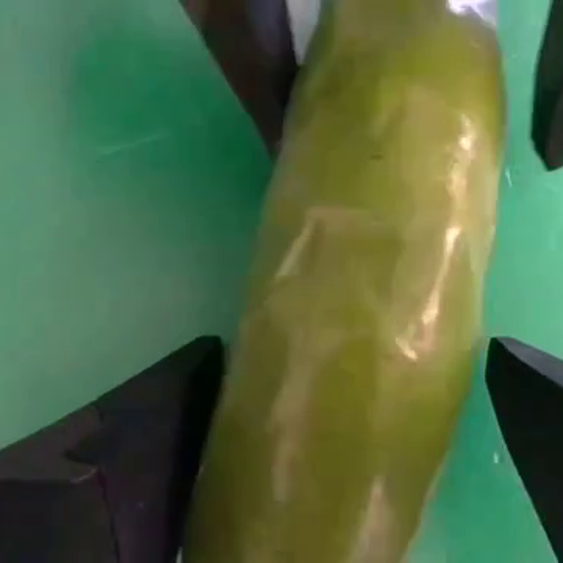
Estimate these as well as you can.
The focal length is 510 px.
From the current fingertip position, the yellow-green fruit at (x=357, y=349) is reached by moving 0.5 centimetres left, 1.8 centimetres up and 2.4 centimetres back.
